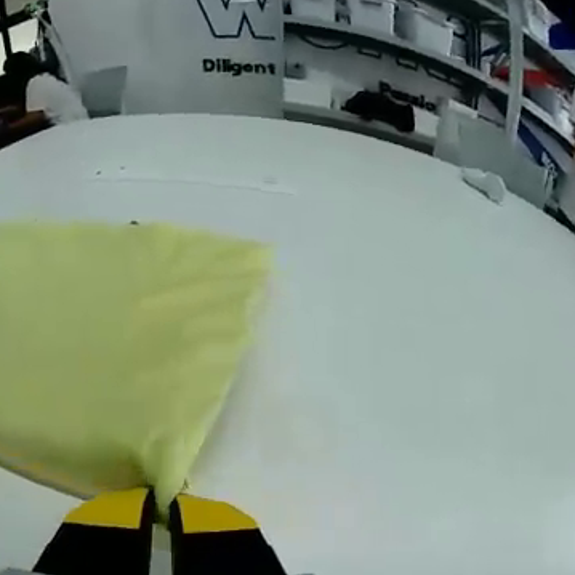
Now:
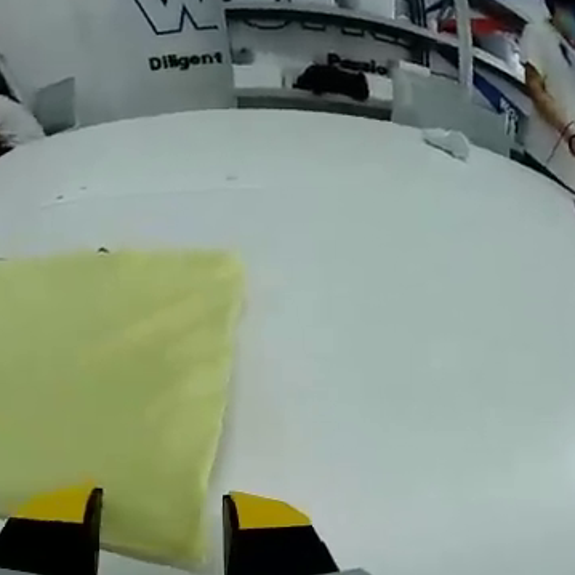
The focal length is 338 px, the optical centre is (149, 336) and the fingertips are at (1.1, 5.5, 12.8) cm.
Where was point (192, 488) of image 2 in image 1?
[185, 455]
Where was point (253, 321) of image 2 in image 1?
[273, 312]
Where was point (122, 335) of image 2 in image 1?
[141, 305]
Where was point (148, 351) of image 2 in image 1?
[164, 323]
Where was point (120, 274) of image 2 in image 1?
[149, 247]
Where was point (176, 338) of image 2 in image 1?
[195, 314]
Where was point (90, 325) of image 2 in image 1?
[111, 290]
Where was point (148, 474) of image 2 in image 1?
[143, 434]
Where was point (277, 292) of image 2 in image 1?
[300, 290]
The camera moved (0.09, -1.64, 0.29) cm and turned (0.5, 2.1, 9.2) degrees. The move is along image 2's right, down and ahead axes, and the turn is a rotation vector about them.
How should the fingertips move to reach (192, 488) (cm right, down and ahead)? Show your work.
In image 1: (185, 455)
Lens distortion: too large to triangulate
Estimated depth ≈ 14.0 cm
Right of the camera ≈ 1.9 cm
Down from the camera ≈ 6.8 cm
Offset = (right, down, depth) - fingertips = (1.9, 6.8, 14.0) - (1.1, 5.5, 12.8) = (0.8, 1.3, 1.2) cm
If I closed now, would that point be between the fingertips? maybe
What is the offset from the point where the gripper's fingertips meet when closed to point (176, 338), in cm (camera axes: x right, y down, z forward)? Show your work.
In image 1: (195, 314)
Lens distortion: small
With the camera's turn undone = (195, 314) rotated by (-0.5, -2.1, -9.2) degrees = (179, 311)
Shift in y = 311 - 338 = -27 px
Pixels from centre = 311 - 336 = -25 px
Depth = (focal length · move down - pixels from centre · move ahead) / shift = (338 · (-1.64) - (-25) · 0.29) / (-27) = (-554.32 - (-7.25)) / (-27) = -547.07 / (-27) = 20.3 cm
Right of the camera = (x - centre x) · depth / focal length = (176 - 149) · 20.3 / 338 = 1.6 cm
Down from the camera = (y - centre y) · depth / focal length = (338 - 336) · 20.3 / 338 = 0.1 cm
Offset = (right, down, depth) - fingertips = (1.6, 0.1, 20.3) - (1.1, 5.5, 12.8) = (0.5, -5.4, 7.5) cm
If I closed now, would that point be between the fingertips? no
